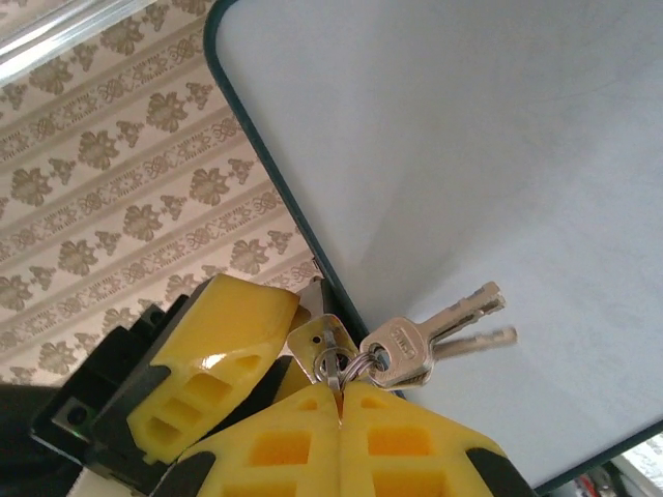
Does this frame include the key? Write 1 for yes and 0 for no.
1
please estimate depth for the spot at pixel (x=175, y=239)
71.4cm
